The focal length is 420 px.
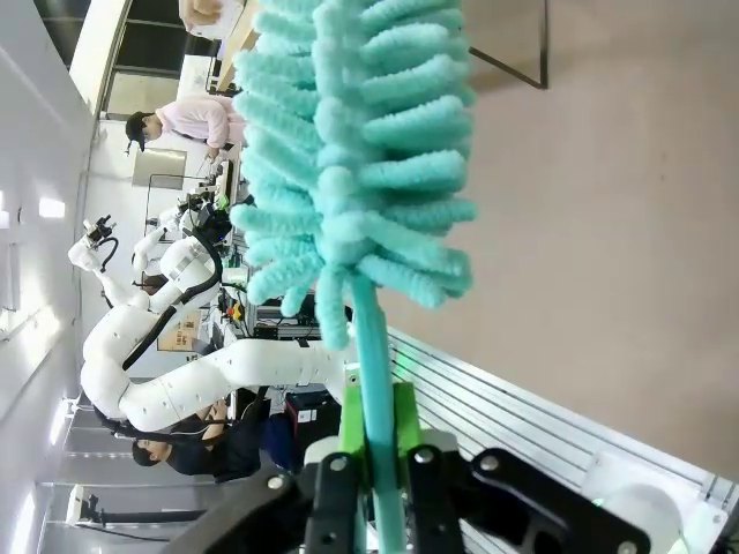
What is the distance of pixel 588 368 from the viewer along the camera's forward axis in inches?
16.19

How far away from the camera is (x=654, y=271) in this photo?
0.346 meters

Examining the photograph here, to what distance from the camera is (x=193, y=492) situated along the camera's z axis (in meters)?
3.683

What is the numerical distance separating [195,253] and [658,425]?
3.491ft

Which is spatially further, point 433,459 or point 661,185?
point 661,185

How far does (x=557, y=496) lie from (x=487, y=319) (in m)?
0.487

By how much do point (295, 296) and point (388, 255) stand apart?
3.5 centimetres

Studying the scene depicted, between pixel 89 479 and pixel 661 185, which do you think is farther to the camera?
pixel 89 479

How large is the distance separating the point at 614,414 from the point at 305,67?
437mm

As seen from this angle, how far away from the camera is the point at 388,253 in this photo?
10.8 cm

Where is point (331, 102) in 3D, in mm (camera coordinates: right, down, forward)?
(-9, -46, 98)

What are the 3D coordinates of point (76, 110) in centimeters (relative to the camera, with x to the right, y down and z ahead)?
(-348.1, -208.6, 377.5)

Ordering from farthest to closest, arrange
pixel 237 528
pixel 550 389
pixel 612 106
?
pixel 550 389 → pixel 612 106 → pixel 237 528

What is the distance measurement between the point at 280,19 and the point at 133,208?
6.119 meters

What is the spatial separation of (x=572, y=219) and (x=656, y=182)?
0.115m

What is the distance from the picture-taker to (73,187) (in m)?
4.231

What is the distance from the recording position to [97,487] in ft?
10.605

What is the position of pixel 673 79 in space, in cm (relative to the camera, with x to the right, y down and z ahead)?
(31.2, -21.1, 30.6)

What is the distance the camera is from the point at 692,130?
11.70 inches

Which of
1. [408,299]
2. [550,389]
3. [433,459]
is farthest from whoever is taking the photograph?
[408,299]

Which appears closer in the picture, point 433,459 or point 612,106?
point 433,459

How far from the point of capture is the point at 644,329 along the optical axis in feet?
1.156

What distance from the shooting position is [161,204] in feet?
17.579
